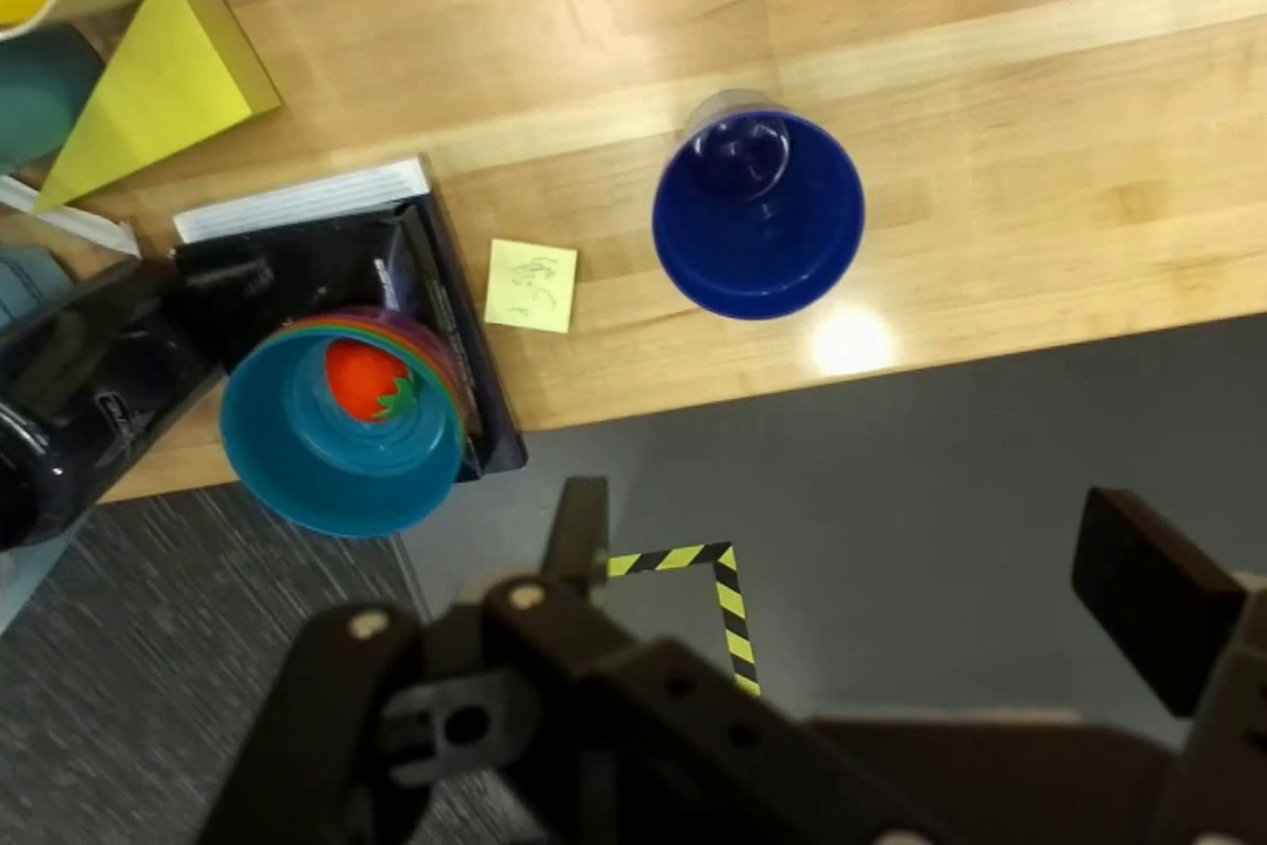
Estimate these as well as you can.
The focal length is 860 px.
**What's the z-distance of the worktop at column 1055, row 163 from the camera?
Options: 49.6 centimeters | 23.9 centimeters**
49.6 centimeters

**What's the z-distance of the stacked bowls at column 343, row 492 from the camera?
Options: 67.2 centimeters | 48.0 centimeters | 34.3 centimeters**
48.0 centimeters

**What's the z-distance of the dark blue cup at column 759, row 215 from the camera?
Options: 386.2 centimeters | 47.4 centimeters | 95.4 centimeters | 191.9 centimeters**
47.4 centimeters

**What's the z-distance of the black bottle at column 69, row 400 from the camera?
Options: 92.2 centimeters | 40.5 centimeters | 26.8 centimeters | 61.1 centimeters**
40.5 centimeters

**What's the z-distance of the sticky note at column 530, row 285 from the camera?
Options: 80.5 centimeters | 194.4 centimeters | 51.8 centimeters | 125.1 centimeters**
51.8 centimeters

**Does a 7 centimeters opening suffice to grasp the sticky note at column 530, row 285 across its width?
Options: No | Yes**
Yes

